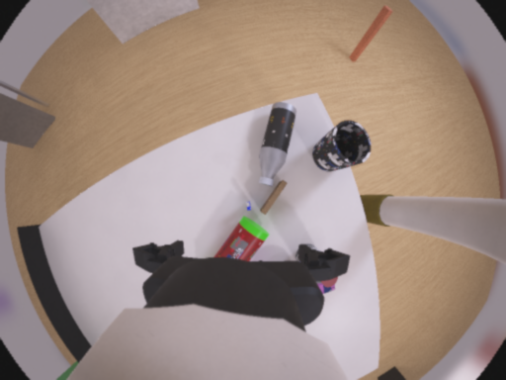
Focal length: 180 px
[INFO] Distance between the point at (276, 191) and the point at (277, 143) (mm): 97 millimeters
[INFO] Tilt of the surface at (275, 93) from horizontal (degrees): 0 degrees
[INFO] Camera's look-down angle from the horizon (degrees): 88 degrees
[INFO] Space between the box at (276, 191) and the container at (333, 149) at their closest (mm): 94 millimeters
